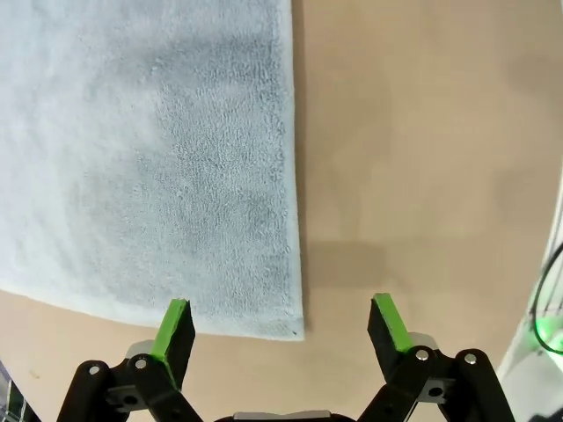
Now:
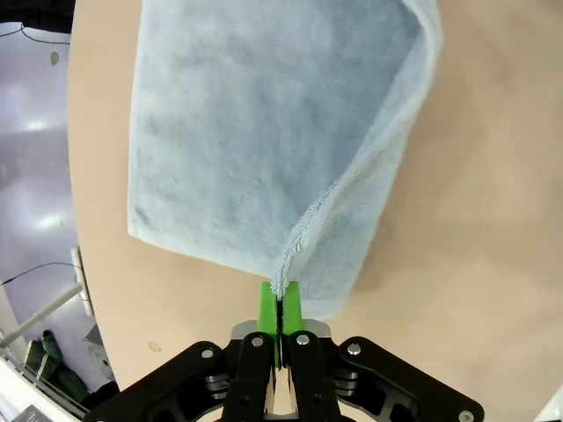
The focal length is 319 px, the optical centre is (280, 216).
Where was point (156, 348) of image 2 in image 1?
[36, 376]
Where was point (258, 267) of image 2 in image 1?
[52, 298]
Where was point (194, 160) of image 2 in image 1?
out of view
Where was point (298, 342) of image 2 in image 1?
on the gripper
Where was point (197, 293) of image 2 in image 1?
[31, 324]
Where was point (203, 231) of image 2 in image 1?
[12, 267]
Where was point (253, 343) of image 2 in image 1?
on the gripper
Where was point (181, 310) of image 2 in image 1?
[30, 341]
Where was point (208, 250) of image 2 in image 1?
[21, 284]
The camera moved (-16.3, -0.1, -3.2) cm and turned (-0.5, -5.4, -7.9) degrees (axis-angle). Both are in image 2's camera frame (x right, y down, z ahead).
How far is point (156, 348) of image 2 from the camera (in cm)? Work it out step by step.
In image 1: (36, 376)
Lens distortion: too large to triangulate
Estimated depth ≈ 35.1 cm
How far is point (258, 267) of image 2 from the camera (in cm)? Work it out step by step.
In image 1: (52, 298)
Lens distortion: too large to triangulate
Estimated depth ≈ 27.0 cm
